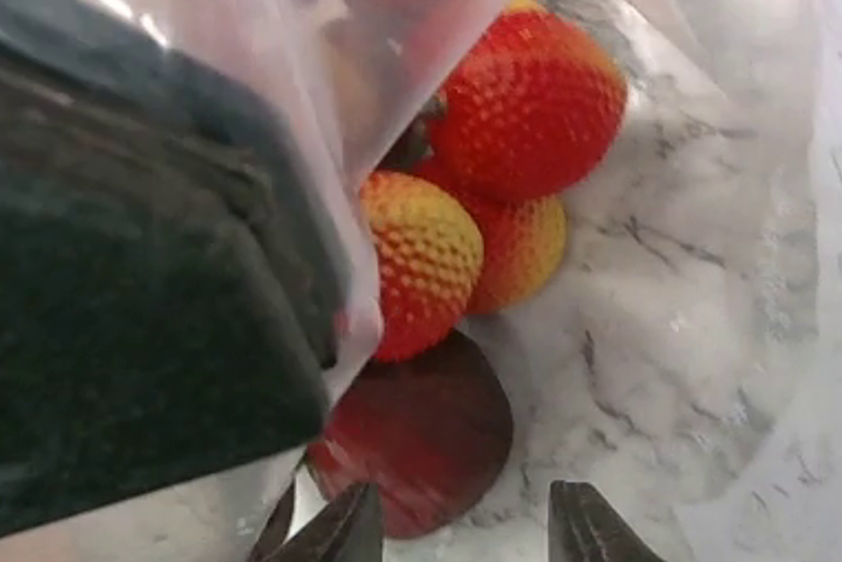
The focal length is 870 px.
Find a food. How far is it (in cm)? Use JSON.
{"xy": [425, 235], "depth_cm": 17.0}
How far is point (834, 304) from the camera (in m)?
0.175
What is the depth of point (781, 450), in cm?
17.9
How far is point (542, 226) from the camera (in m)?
0.196
